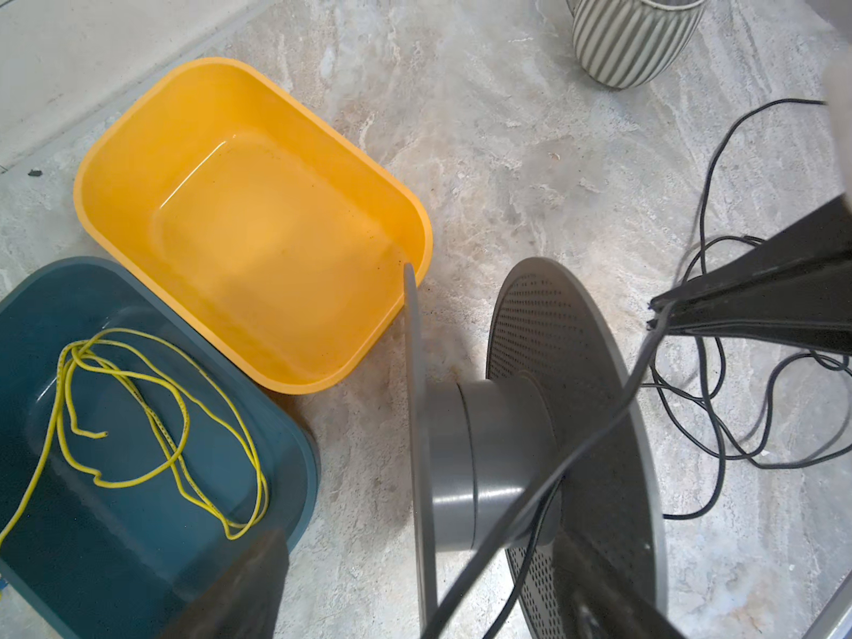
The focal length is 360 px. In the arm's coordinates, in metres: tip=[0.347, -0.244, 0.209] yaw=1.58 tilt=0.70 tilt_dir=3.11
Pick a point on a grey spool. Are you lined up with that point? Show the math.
Grey spool: pixel (488, 429)
Spot straight below the gripper: (414, 536)
Error right in the picture ~ 0.034 m
Error up in the picture ~ 0.029 m
Picture right, in the arm's axes = (cos(yaw), sin(yaw)) = (cos(1.58), sin(1.58)) = (-0.009, 1.000)
Picture up, in the arm's axes = (-sin(yaw), cos(yaw)) = (-1.000, -0.009)
Move = error right * picture right + error up * picture up = 0.034 * (-0.009, 1.000) + 0.029 * (-1.000, -0.009) = (-0.029, 0.034) m
Goal = tip + move = (0.347, -0.244) + (-0.029, 0.034) = (0.318, -0.210) m
Distance to move = sqrt((-0.029)**2 + 0.034**2) = 0.045 m
Lined up (within 0.02 m)? 0.045 >= 0.02, so no
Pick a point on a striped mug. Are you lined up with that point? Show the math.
Striped mug: pixel (631, 36)
Spot straight below the gripper: (414, 536)
Error right in the picture ~ 0.188 m
Error up in the picture ~ 0.329 m
Picture right, in the arm's axes = (cos(yaw), sin(yaw)) = (cos(1.58), sin(1.58)) = (-0.009, 1.000)
Picture up, in the arm's axes = (-sin(yaw), cos(yaw)) = (-1.000, -0.009)
Move = error right * picture right + error up * picture up = 0.188 * (-0.009, 1.000) + 0.329 * (-1.000, -0.009) = (-0.331, 0.185) m
Goal = tip + move = (0.347, -0.244) + (-0.331, 0.185) = (0.016, -0.059) m
Distance to move = sqrt((-0.331)**2 + 0.185**2) = 0.379 m
Lined up (within 0.02 m)? 0.379 >= 0.02, so no
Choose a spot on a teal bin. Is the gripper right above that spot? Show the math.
Teal bin: pixel (107, 557)
Spot straight below the gripper: (414, 536)
Error right in the picture ~ -0.209 m
Error up in the picture ~ -0.049 m
Picture right, in the arm's axes = (cos(yaw), sin(yaw)) = (cos(1.58), sin(1.58)) = (-0.009, 1.000)
Picture up, in the arm's axes = (-sin(yaw), cos(yaw)) = (-1.000, -0.009)
Move = error right * picture right + error up * picture up = -0.209 * (-0.009, 1.000) + (-0.049) * (-1.000, -0.009) = (0.051, -0.209) m
Goal = tip + move = (0.347, -0.244) + (0.051, -0.209) = (0.398, -0.453) m
Distance to move = sqrt(0.051**2 + (-0.209)**2) = 0.215 m
Lined up (within 0.02 m)? 0.215 >= 0.02, so no
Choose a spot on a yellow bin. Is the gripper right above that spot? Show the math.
Yellow bin: pixel (261, 223)
Spot straight below the gripper: (414, 536)
Error right in the picture ~ -0.129 m
Error up in the picture ~ 0.197 m
Picture right, in the arm's axes = (cos(yaw), sin(yaw)) = (cos(1.58), sin(1.58)) = (-0.009, 1.000)
Picture up, in the arm's axes = (-sin(yaw), cos(yaw)) = (-1.000, -0.009)
Move = error right * picture right + error up * picture up = -0.129 * (-0.009, 1.000) + 0.197 * (-1.000, -0.009) = (-0.196, -0.131) m
Goal = tip + move = (0.347, -0.244) + (-0.196, -0.131) = (0.151, -0.375) m
Distance to move = sqrt((-0.196)**2 + (-0.131)**2) = 0.236 m
Lined up (within 0.02 m)? 0.236 >= 0.02, so no
